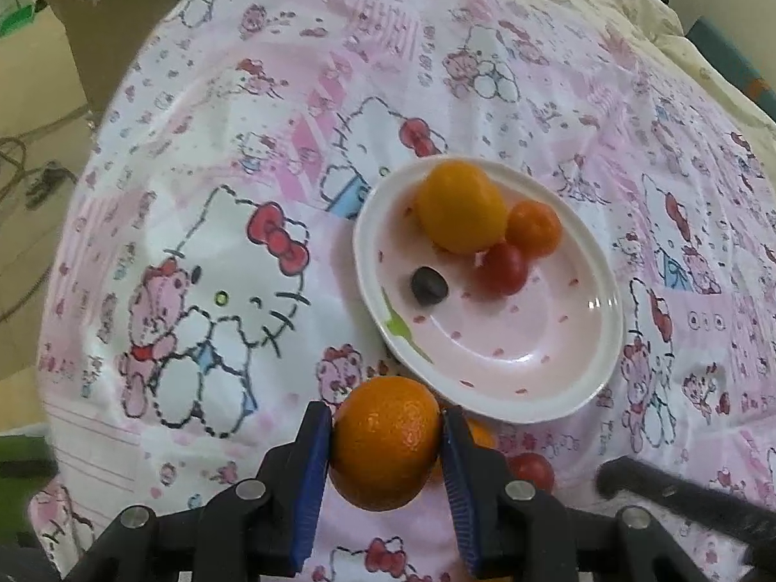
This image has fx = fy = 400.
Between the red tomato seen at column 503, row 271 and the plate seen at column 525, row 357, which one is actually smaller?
the red tomato
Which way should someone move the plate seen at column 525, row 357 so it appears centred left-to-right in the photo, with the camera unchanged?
left
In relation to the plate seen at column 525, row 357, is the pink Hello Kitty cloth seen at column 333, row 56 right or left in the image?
left
